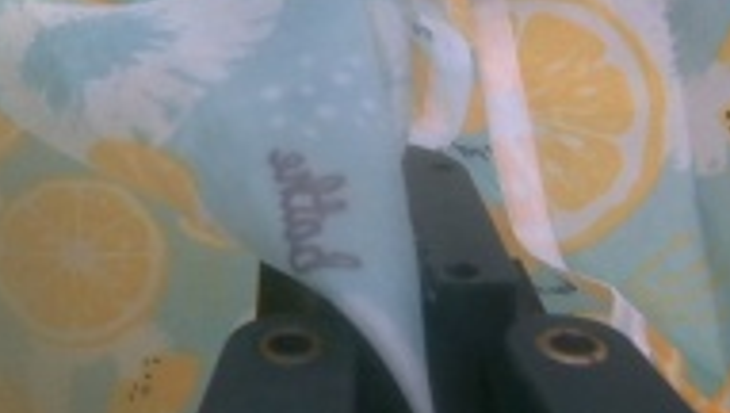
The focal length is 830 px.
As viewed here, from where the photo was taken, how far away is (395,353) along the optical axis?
0.256 feet

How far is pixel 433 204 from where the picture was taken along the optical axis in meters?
0.094

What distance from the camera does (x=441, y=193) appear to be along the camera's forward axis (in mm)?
96

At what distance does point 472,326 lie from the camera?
0.080 metres

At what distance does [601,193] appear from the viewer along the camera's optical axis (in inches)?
7.31

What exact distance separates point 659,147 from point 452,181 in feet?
0.336

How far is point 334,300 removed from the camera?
80 millimetres

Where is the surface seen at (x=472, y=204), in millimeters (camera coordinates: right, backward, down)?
(12, -94, 0)

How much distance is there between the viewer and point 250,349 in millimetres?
72

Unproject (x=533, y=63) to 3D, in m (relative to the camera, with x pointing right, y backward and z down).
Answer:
(0.037, -0.188, -0.032)

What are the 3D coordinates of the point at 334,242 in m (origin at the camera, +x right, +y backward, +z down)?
(-0.003, -0.083, 0.004)

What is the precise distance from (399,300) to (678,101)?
12.7cm

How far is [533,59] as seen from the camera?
0.616 feet

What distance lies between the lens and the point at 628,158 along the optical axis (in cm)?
18.6
